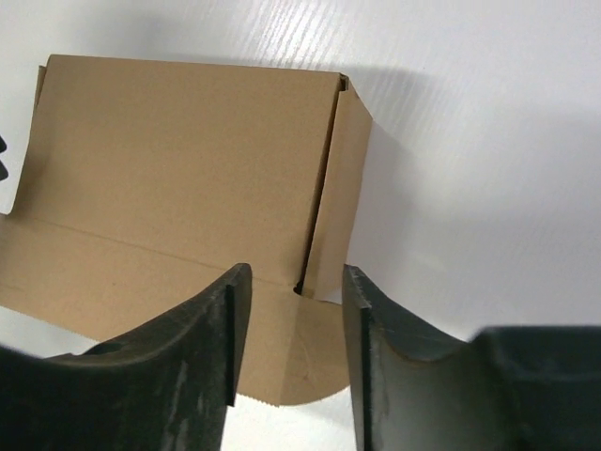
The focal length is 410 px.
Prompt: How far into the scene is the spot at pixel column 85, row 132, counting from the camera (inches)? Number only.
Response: 8.2

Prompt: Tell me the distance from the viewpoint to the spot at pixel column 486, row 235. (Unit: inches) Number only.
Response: 7.5

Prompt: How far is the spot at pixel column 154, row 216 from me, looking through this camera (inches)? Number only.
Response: 7.5

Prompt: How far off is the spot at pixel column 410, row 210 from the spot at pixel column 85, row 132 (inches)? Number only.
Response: 6.7

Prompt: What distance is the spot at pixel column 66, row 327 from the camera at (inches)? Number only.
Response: 8.0

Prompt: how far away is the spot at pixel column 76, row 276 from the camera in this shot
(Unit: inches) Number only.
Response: 8.0

